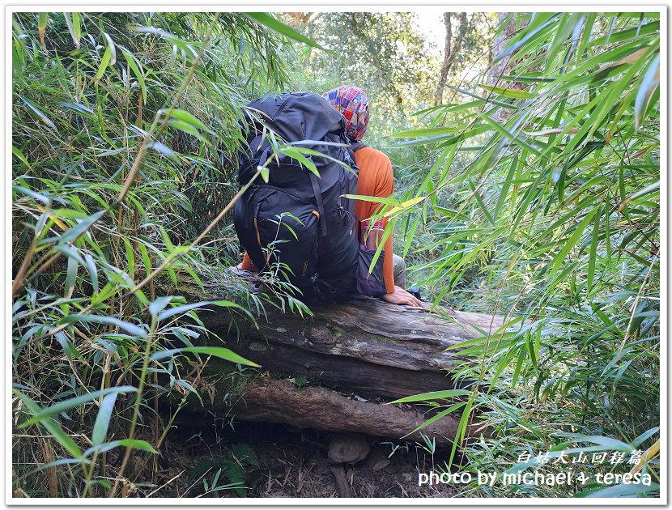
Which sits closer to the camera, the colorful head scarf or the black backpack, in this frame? the black backpack
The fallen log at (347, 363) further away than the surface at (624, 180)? yes
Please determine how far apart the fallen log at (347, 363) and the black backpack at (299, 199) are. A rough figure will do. about 0.7 m
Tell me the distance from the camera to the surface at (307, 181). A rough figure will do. about 1.6 m
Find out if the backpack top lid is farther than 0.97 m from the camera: yes
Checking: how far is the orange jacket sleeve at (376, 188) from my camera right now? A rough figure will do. about 1.9 m
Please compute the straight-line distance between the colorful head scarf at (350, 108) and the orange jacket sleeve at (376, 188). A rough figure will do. about 0.4 m
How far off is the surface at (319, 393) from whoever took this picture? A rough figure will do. about 1.8 m
